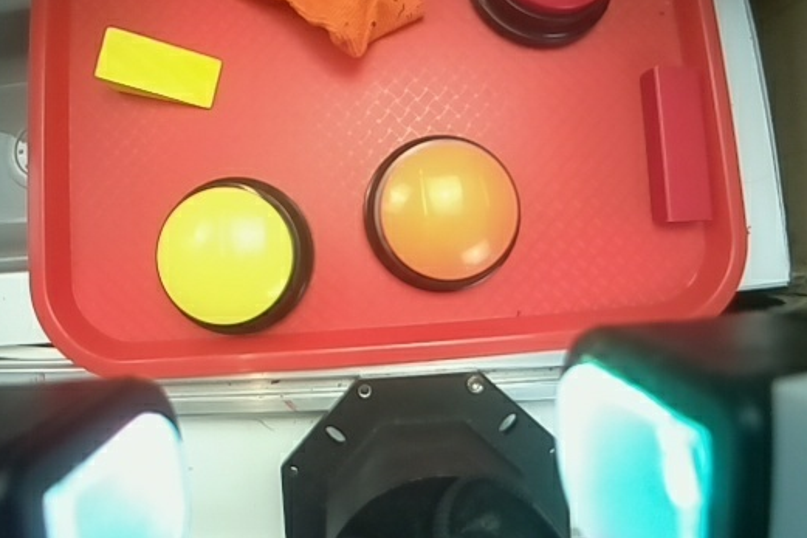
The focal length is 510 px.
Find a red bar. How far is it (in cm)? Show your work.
Pixel: (676, 144)
Edge pixels: (670, 67), (683, 222)
Size in the image = √((683 - 670)² + (222 - 67)²) = 156 px
Actual size ≈ 9.1 cm
Distance = focal length · actual size / size in the image = 510 · 9.1 / 156 = 29.8 cm
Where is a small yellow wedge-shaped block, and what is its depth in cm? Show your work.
Pixel: (158, 67)
Edge pixels: (100, 53), (216, 86)
Size in the image = √((216 - 100)² + (86 - 53)²) = 121 px
Actual size ≈ 6.4 cm
Distance = focal length · actual size / size in the image = 510 · 6.4 / 121 = 27.0 cm
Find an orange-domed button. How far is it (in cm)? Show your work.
Pixel: (443, 210)
Edge pixels: (366, 213), (519, 213)
Size in the image = 519 - 366 = 153 px
Actual size ≈ 8.2 cm
Distance = focal length · actual size / size in the image = 510 · 8.2 / 153 = 27.3 cm
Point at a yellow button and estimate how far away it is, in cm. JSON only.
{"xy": [230, 251], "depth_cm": 25.8}
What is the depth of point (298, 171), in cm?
29.6
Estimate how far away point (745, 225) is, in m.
0.286
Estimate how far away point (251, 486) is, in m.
0.285
